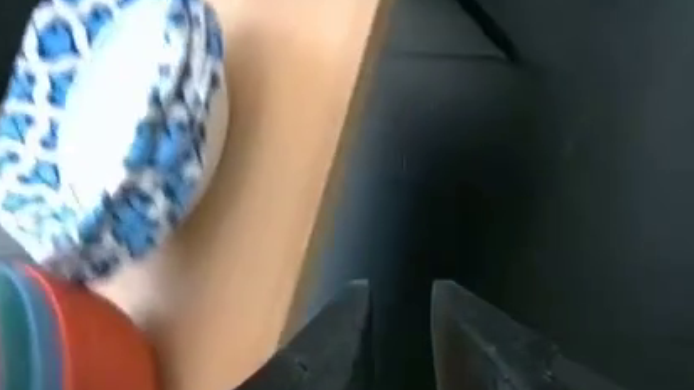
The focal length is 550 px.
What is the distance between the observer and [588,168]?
33.6cm

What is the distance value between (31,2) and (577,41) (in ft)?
8.01

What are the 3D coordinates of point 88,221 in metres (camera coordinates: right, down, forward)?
(-0.121, 0.012, 0.255)

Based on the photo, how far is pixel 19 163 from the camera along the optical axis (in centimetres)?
34.1

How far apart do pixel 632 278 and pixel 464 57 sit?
0.19 m

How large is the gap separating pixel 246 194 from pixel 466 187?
0.16m

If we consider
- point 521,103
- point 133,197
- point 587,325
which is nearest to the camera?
point 133,197

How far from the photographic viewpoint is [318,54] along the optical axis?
0.948ft

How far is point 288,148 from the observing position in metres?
0.29

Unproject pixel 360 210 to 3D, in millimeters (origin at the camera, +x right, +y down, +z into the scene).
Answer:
(11, 13, 433)

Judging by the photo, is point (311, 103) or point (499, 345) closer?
point (499, 345)

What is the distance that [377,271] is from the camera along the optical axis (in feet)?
1.35

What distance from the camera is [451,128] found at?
0.40 meters

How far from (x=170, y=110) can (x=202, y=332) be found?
0.411 ft

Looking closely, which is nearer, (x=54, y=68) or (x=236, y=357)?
(x=236, y=357)

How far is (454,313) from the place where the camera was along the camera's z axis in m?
0.09

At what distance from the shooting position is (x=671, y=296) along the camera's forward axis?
295 millimetres

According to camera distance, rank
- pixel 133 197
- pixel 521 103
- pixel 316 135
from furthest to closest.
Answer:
pixel 521 103
pixel 316 135
pixel 133 197

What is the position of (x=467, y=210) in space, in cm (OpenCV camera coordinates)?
(8.4, 1.1, 37.8)

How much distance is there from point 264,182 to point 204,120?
5.3 centimetres

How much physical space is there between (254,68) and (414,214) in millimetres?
161

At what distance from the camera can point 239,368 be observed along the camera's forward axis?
277 millimetres

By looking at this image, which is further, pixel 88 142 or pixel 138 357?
pixel 88 142
